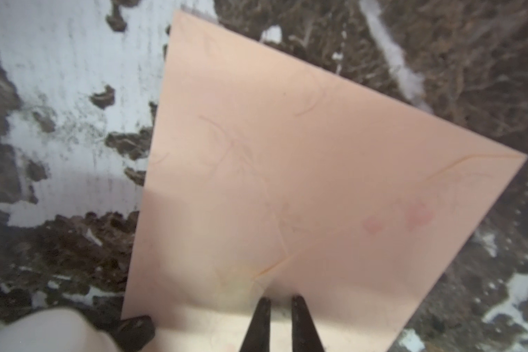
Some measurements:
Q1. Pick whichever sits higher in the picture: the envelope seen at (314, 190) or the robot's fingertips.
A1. the envelope seen at (314, 190)

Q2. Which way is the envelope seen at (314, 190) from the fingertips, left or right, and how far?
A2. 13 mm right

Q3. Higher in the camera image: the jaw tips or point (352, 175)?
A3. point (352, 175)

